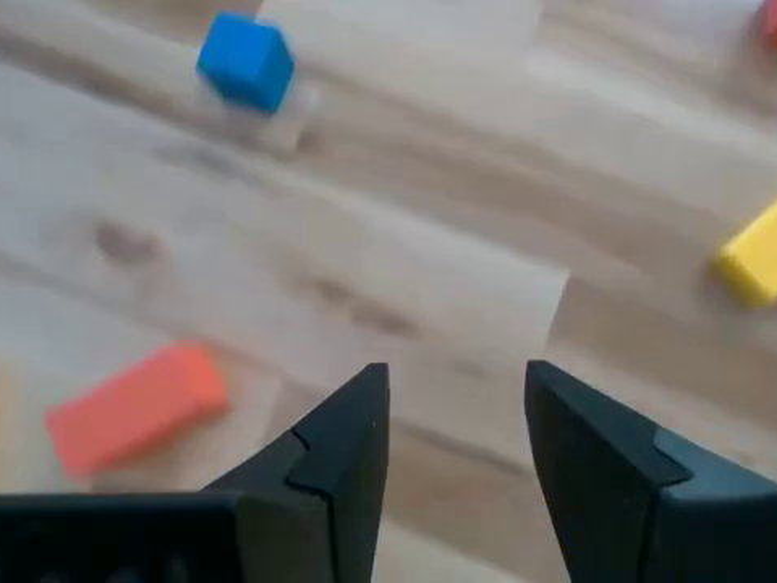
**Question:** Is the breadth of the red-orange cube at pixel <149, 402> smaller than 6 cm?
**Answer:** Yep.

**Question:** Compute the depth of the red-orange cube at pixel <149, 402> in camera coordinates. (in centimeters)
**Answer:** 21.0 cm.

